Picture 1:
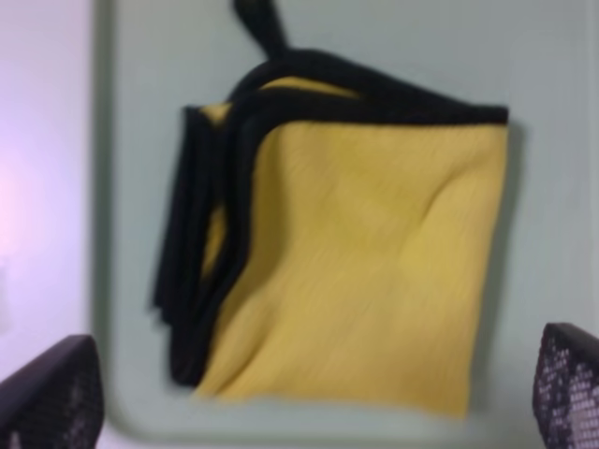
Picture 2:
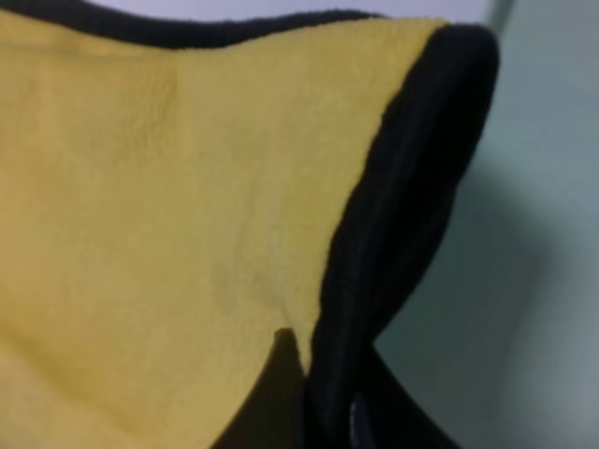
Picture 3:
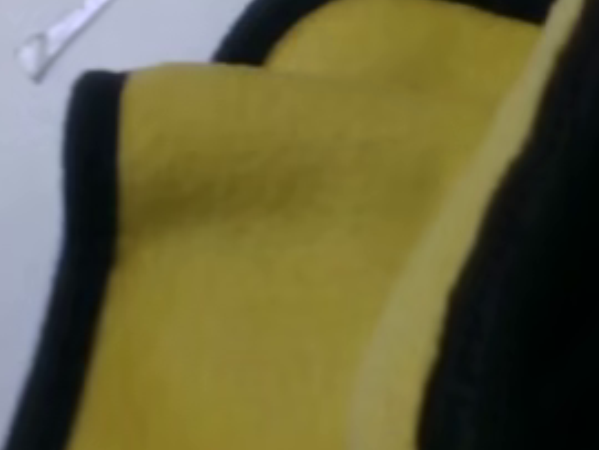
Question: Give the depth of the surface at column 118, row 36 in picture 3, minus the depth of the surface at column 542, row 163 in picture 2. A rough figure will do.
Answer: 7 cm

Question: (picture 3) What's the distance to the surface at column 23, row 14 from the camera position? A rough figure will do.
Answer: ~26 cm

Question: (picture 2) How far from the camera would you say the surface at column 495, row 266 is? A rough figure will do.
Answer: ~19 cm

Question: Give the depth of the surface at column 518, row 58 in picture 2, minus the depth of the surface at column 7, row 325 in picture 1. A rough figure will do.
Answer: -8 cm

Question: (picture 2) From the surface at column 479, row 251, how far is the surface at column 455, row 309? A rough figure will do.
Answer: ~2 cm

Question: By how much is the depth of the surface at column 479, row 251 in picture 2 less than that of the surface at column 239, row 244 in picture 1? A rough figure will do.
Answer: 7 cm

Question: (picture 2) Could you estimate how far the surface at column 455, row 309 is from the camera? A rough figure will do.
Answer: ~19 cm

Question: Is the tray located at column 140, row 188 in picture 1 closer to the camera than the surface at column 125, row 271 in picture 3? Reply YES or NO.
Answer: NO

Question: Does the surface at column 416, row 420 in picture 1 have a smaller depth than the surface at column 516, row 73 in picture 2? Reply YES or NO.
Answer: NO

